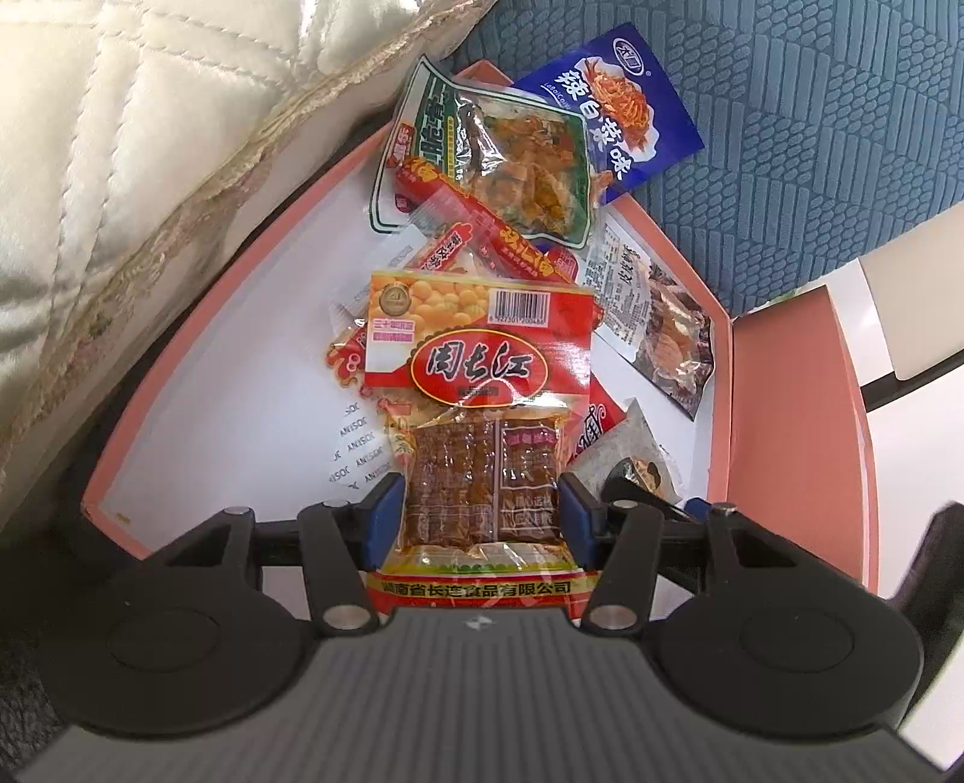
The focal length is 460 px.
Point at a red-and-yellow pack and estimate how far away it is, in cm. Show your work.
Location: (478, 385)
Opposite edges: (391, 441), (574, 445)
Apparent size = sqrt((574 - 391)^2 + (445 - 441)^2) = 183 px
Physical size ≈ 6.8 cm
Depth = focal length * physical size / apparent size = 460 * 6.8 / 183 = 17.1 cm
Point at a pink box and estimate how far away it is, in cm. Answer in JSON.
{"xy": [180, 336], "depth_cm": 11.7}
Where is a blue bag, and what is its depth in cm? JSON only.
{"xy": [609, 108], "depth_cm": 27.3}
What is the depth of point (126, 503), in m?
0.11
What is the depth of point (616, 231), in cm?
33.7
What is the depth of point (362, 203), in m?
0.19
